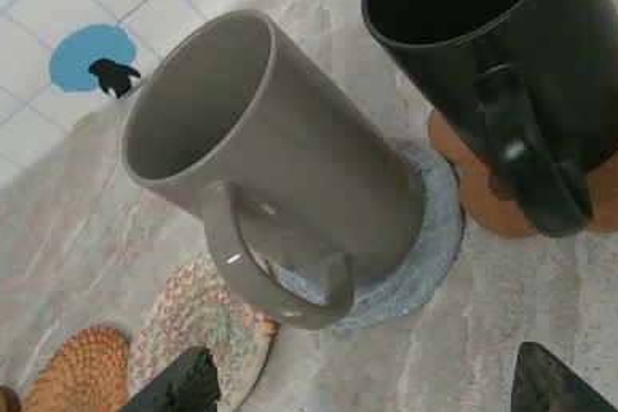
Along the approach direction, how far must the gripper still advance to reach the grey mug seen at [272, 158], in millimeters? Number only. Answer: 127
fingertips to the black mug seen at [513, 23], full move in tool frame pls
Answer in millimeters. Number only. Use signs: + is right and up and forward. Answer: [46, 24, 119]
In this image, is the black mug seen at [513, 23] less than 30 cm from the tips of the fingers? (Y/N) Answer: Y.
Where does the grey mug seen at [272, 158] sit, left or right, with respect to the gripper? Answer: left
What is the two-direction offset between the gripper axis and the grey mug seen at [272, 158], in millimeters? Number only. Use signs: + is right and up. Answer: [-31, -27]
